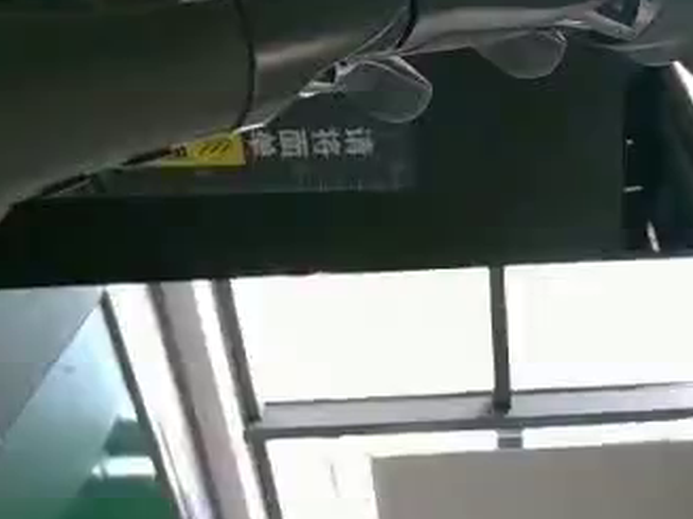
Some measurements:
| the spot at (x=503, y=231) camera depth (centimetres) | 47 |
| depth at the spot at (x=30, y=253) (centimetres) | 52 |
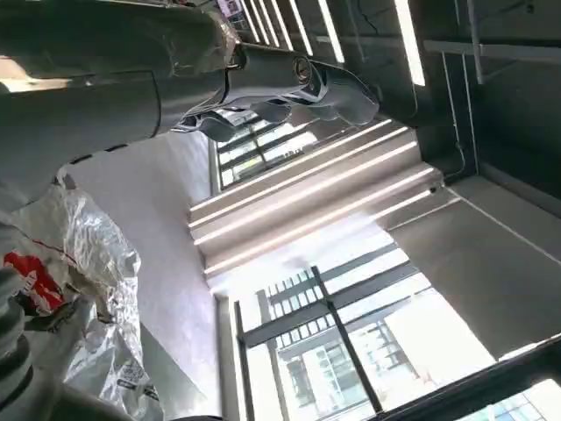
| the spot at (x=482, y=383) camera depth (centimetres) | 236 |
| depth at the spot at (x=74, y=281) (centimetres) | 42 |
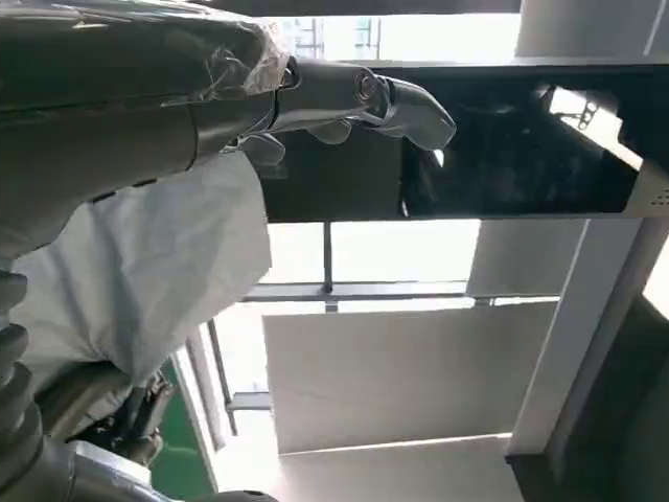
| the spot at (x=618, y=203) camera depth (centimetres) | 45 |
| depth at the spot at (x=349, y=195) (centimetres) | 43 |
